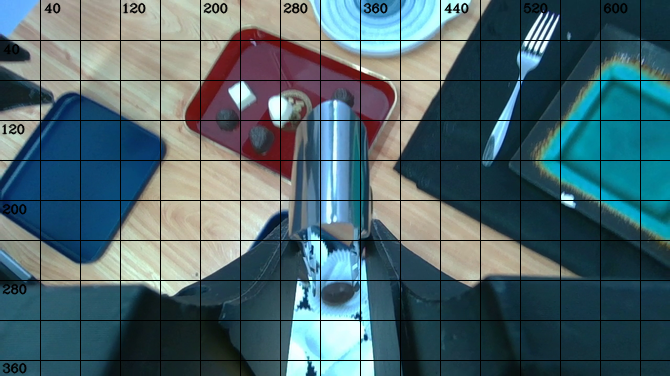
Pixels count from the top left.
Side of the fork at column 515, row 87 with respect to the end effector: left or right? Right.
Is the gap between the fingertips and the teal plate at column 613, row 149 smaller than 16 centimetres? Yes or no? No.
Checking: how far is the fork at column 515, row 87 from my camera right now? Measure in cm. Approx. 40.0 centimetres.
